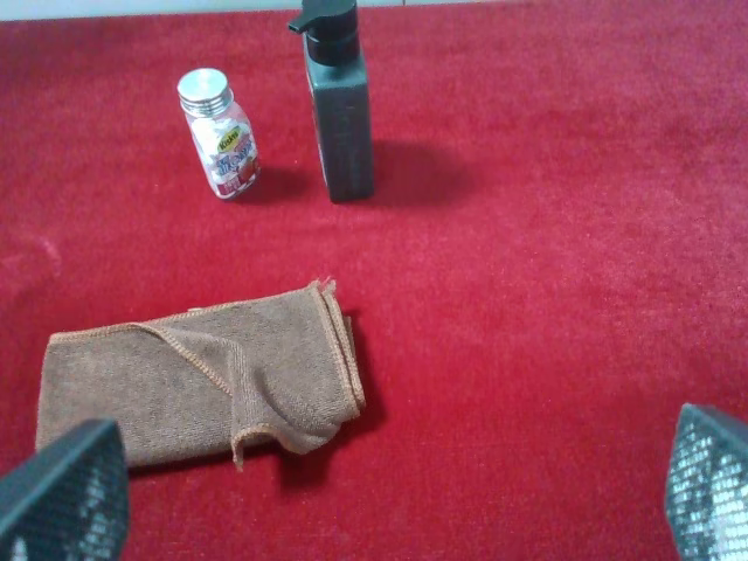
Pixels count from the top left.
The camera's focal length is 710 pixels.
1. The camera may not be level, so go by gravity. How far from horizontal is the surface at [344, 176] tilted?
90°
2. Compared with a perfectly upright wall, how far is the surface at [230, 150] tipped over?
1°
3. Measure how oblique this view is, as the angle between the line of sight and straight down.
36°
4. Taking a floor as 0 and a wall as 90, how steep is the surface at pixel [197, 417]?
8°
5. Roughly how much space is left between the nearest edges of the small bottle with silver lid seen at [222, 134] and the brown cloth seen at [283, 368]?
99 millimetres
